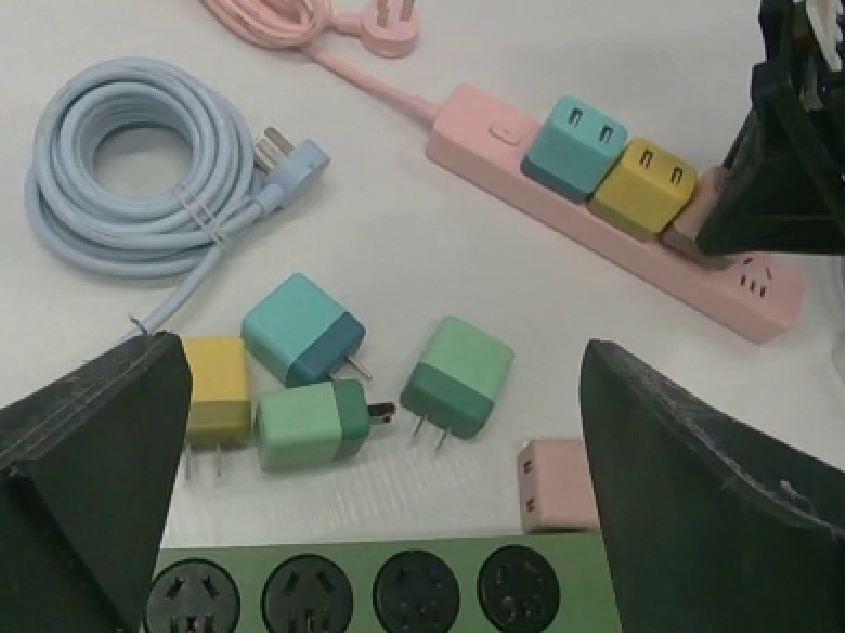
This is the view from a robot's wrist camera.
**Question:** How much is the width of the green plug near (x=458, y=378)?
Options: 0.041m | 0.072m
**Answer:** 0.041m

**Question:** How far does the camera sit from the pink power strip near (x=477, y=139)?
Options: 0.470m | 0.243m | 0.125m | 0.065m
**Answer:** 0.470m

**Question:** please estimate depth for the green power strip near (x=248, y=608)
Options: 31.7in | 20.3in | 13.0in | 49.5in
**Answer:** 13.0in

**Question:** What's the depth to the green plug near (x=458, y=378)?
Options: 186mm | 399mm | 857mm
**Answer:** 399mm

